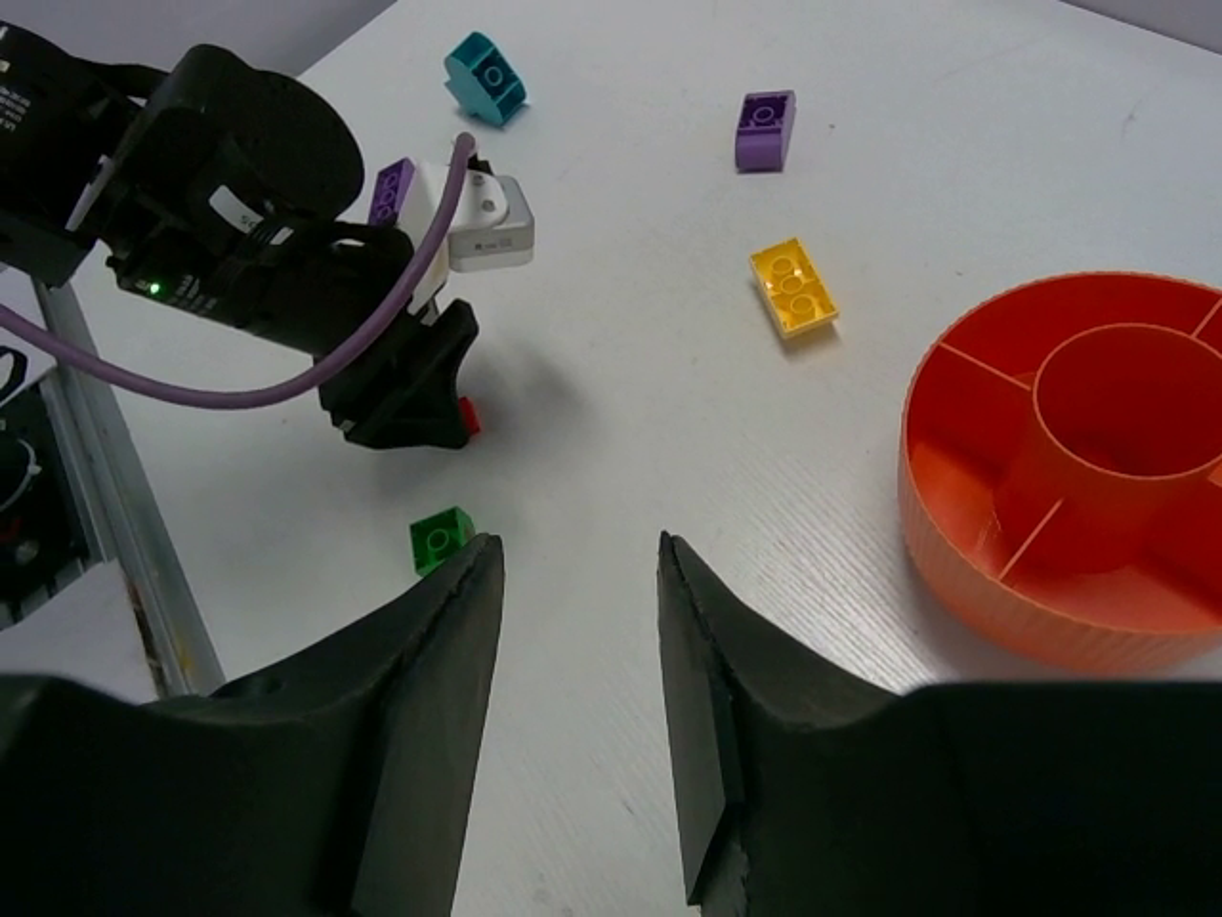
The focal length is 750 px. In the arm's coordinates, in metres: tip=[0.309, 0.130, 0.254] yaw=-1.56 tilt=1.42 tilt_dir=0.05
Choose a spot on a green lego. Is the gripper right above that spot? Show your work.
Green lego: at (440, 535)
Where the gripper would land: (737, 753)
Gap right in the image ≈ -0.159 m
Gap up in the image ≈ 0.123 m
Image right, in the arm's axes = (cos(yaw), sin(yaw)) = (cos(-1.56), sin(-1.56)) = (0.011, -1.000)
Image up, in the arm's axes = (-sin(yaw), cos(yaw)) = (1.000, 0.011)
Move = gap right × image right + gap up × image up = -0.159 × (0.011, -1.000) + 0.123 × (1.000, 0.011) = (0.121, 0.160) m
New position = tip + move = (0.309, 0.130) + (0.121, 0.160) = (0.430, 0.290) m
Distance to move = √(0.121² + 0.160²) = 0.201 m
Lined up (within 0.02 m)? 0.201 ≥ 0.02, so no
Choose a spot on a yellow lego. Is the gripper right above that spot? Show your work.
Yellow lego: at (799, 304)
Where the gripper would land: (737, 753)
Gap right in the image ≈ 0.059 m
Gap up in the image ≈ 0.238 m
Image right, in the arm's axes = (cos(yaw), sin(yaw)) = (cos(-1.56), sin(-1.56)) = (0.011, -1.000)
Image up, in the arm's axes = (-sin(yaw), cos(yaw)) = (1.000, 0.011)
Move = gap right × image right + gap up × image up = 0.059 × (0.011, -1.000) + 0.238 × (1.000, 0.011) = (0.239, -0.056) m
New position = tip + move = (0.309, 0.130) + (0.239, -0.056) = (0.548, 0.074) m
Distance to move = √(0.239² + (-0.056)²) = 0.245 m
Lined up (within 0.02 m)? 0.245 ≥ 0.02, so no
